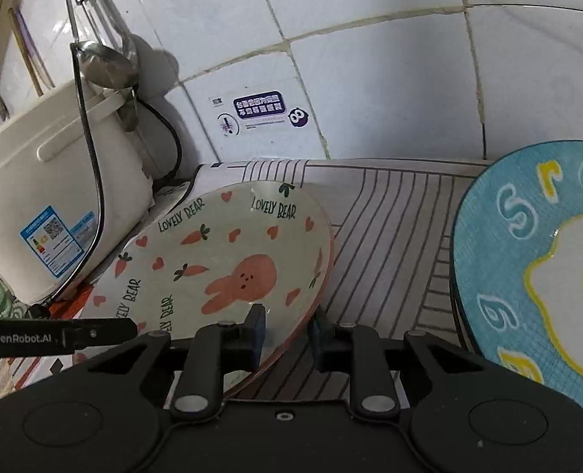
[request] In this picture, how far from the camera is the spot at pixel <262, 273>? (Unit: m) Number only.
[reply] 0.194
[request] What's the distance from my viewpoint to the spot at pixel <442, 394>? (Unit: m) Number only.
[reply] 0.057
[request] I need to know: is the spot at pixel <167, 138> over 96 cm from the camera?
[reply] No
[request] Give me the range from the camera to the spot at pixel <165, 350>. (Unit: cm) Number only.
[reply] 8.2
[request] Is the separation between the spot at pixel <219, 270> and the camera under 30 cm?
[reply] Yes
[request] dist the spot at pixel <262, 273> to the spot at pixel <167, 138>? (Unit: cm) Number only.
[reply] 29.0
